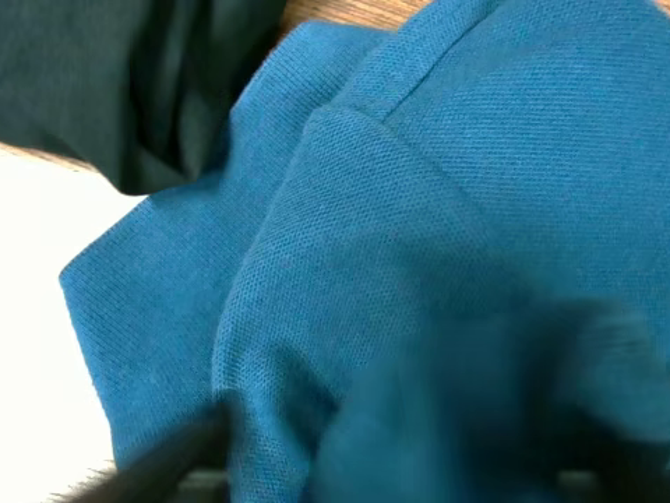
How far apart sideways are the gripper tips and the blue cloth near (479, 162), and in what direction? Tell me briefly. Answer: About 0.8 inches to the right, I think.
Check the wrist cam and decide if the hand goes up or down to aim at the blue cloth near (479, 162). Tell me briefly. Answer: It's up.
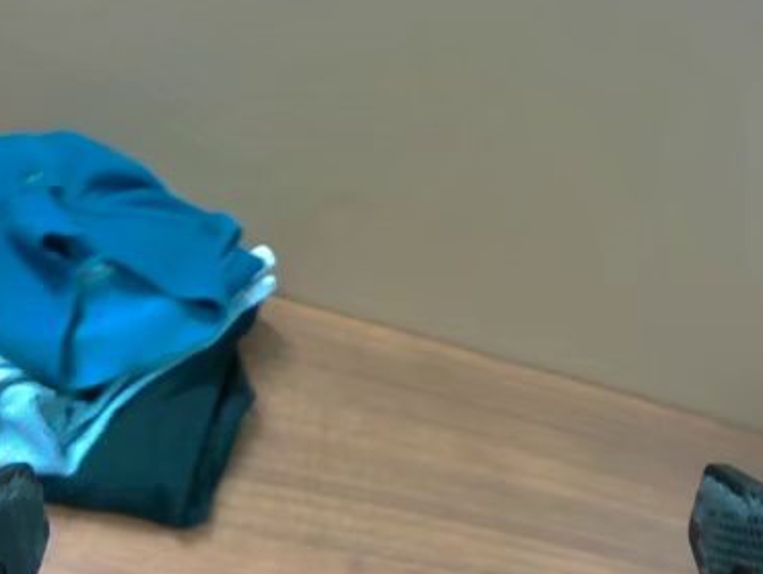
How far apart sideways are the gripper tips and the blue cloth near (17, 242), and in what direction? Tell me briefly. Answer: About 8.8 inches to the left, I think.
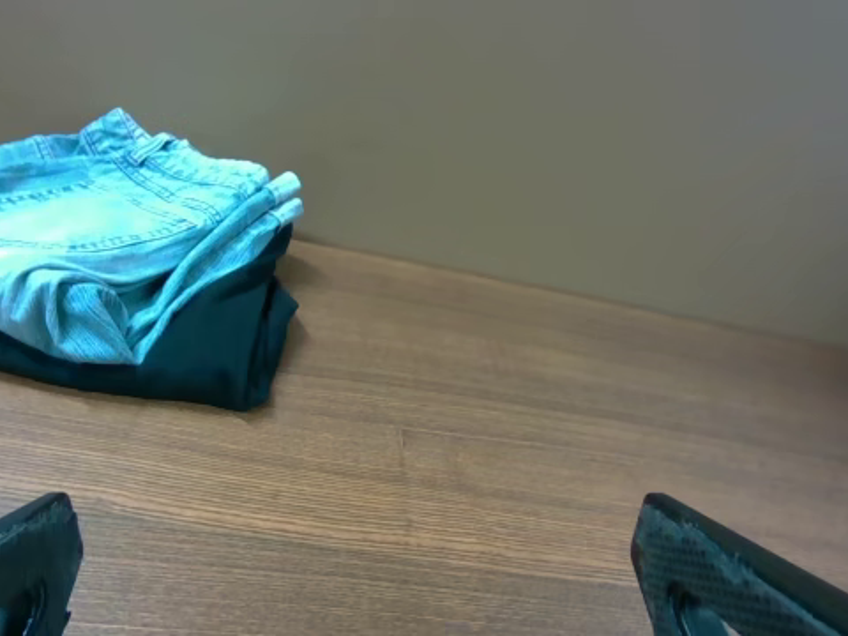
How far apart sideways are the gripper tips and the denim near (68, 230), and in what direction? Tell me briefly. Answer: About 7.9 inches to the left, I think.
